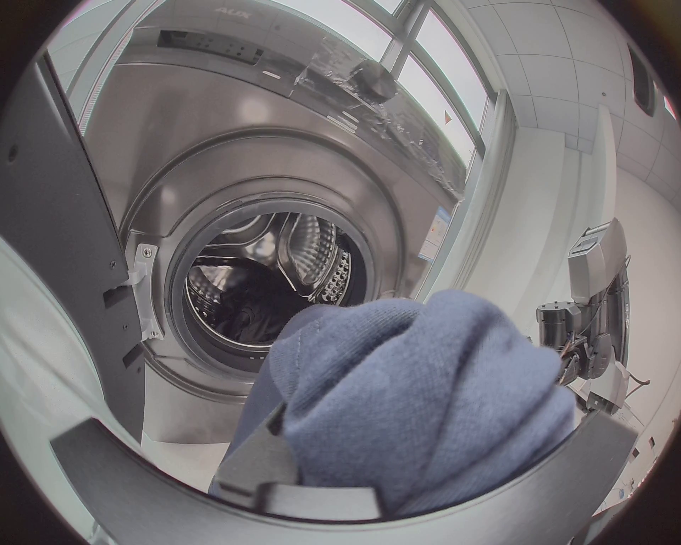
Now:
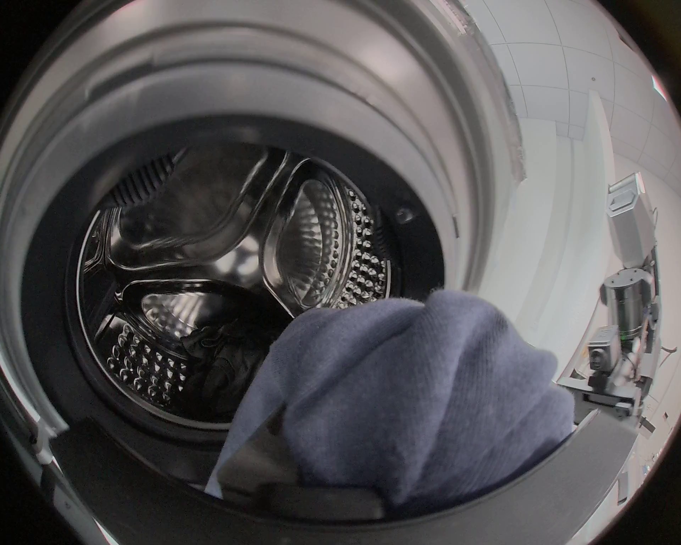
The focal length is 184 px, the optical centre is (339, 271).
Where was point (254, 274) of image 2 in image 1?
[271, 258]
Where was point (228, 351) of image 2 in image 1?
[251, 304]
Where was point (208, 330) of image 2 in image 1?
[238, 290]
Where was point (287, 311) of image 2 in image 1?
[292, 286]
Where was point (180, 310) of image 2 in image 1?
[217, 278]
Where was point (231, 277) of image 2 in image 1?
[255, 257]
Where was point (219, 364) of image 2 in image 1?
[245, 310]
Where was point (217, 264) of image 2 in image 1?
[246, 248]
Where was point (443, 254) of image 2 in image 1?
[357, 248]
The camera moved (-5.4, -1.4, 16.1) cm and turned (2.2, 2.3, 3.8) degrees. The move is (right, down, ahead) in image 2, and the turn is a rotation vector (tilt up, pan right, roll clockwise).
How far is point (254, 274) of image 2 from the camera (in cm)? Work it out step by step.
Same point in image 1: (271, 258)
Lens distortion: small
Without the rotation = (271, 258) rotated by (-2.2, -2.3, -3.8) degrees = (262, 270)
Disparity in x = 262 - 254 = 8 px, too small to triangulate
Depth ~ 31.4 cm
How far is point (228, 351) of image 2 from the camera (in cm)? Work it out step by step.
Same point in image 1: (251, 304)
Lens distortion: too large to triangulate
Depth ~ 23.9 cm
